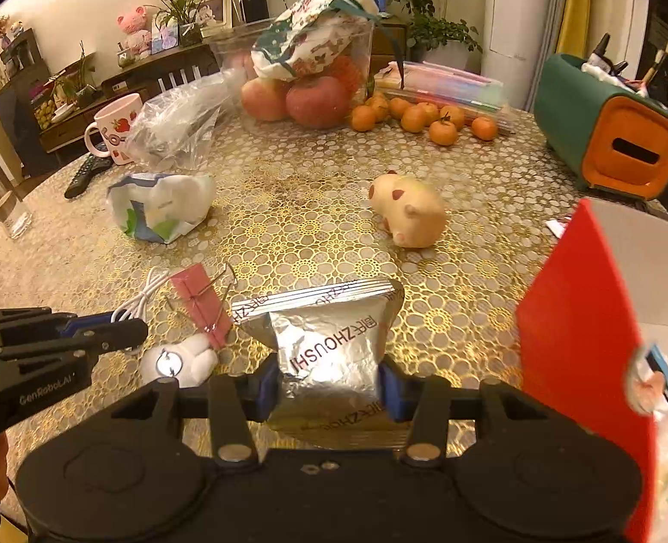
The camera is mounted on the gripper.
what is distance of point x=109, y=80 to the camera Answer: around 1279 millimetres
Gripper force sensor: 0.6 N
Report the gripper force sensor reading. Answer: The gripper force sensor reads 0.6 N.
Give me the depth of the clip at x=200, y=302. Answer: around 189 millimetres
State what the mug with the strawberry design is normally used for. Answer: Drinking beverages
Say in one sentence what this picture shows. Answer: A robot gripper holds a shiny silver packet over a cluttered table with a gold floral-patterned cover.
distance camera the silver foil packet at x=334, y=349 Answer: around 122 millimetres
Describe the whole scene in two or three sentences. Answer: A black gripper is in the foreground of an indoor room, above a table with a shiny patterned covering. Fruit, a mug, a remote control, a small pig figure and a red box are spread around the table. Behind it are wooden furniture, potted plants and a pink stuffed toy.
